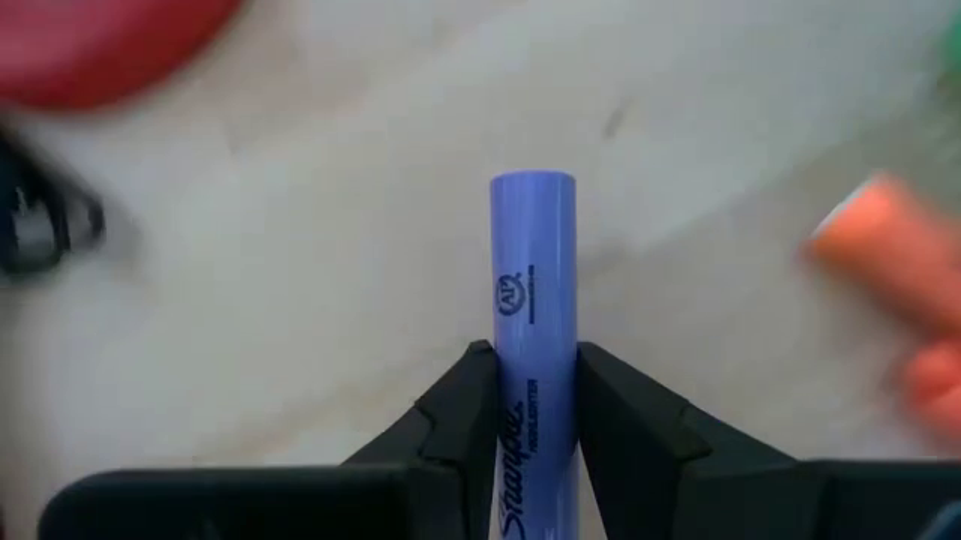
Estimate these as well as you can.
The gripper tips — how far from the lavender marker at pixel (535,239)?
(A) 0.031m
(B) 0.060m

A

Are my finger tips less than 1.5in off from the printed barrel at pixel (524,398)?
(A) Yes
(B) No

A

